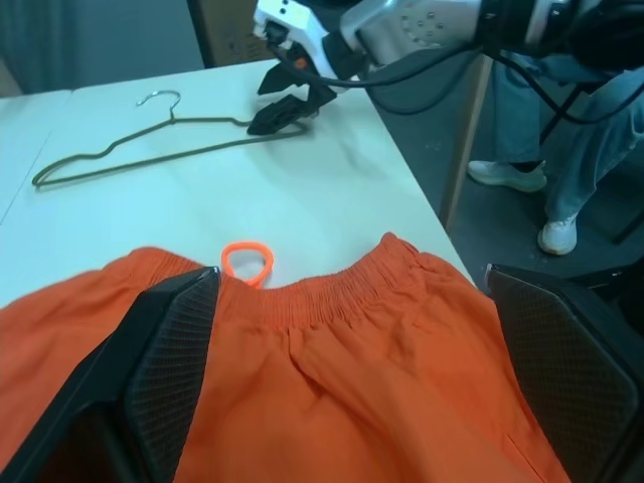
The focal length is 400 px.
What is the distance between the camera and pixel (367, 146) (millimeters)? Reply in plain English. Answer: From where the picture was taken, pixel (367, 146) is about 395mm away.
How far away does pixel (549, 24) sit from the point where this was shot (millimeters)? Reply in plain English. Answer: Seen from the camera, pixel (549, 24) lies at a depth of 309mm.
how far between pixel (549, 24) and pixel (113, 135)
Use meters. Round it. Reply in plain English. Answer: Pixel (549, 24) and pixel (113, 135) sit about 0.45m from each other.
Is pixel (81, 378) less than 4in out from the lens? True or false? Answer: true
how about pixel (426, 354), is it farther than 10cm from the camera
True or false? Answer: true
